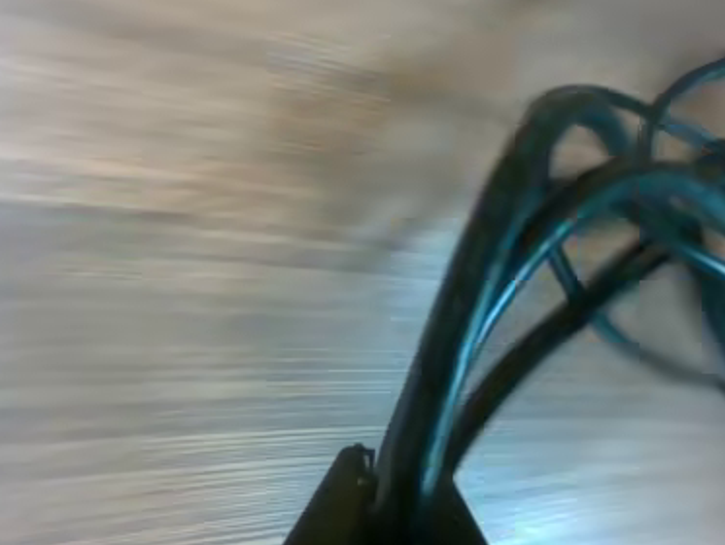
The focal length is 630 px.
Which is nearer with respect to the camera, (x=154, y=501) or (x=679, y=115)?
(x=154, y=501)

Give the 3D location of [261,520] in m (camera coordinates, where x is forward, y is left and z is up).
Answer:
(0.250, 0.039, -0.097)

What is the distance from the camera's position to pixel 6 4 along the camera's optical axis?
17.7 cm

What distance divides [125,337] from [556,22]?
0.208 m

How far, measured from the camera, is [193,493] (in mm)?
235

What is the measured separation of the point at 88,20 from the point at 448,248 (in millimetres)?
150

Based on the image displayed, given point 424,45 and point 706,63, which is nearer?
point 424,45

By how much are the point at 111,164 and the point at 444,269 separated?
0.132 meters

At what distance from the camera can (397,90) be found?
0.764 ft

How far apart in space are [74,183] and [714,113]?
29.5cm

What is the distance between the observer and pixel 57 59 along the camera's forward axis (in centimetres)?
18.5

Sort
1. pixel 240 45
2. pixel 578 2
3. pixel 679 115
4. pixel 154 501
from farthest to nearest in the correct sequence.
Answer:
pixel 679 115
pixel 578 2
pixel 154 501
pixel 240 45

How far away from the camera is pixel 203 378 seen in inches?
8.90

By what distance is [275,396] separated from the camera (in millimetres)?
240

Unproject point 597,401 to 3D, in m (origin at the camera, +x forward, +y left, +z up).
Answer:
(0.320, -0.121, -0.066)

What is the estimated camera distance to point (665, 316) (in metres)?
0.295

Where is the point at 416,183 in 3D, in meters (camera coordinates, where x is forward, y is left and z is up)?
(0.245, -0.021, 0.035)

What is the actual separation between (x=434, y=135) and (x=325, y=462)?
137mm

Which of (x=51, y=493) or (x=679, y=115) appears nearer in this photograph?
(x=51, y=493)

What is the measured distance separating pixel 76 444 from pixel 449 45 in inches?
7.61

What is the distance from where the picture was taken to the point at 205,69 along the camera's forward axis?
203mm

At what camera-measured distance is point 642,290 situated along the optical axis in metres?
0.282

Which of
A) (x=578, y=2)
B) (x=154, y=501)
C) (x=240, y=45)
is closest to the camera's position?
(x=240, y=45)
